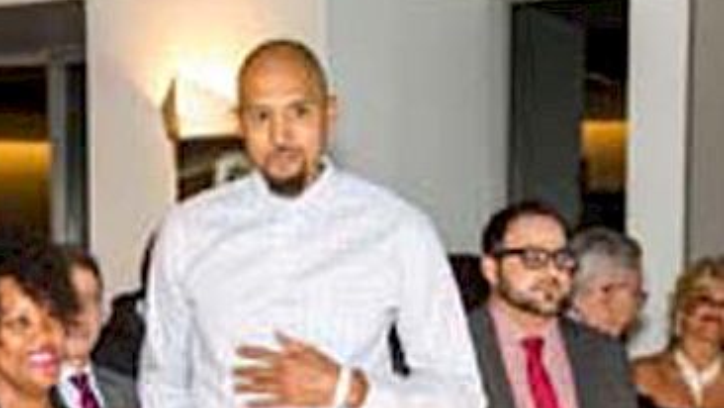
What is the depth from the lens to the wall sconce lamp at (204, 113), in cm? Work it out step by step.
Edge pixels: (161, 109), (235, 110)
True size across the line of sight ≈ 25.6 cm
Size in the image = √((235 − 161)² + (110 − 109)²) = 74 px
Focal length ≈ 1970 px
Distance = focal length × true size ÷ size in the image = 1970 × 25.6 ÷ 74 = 681.5 cm
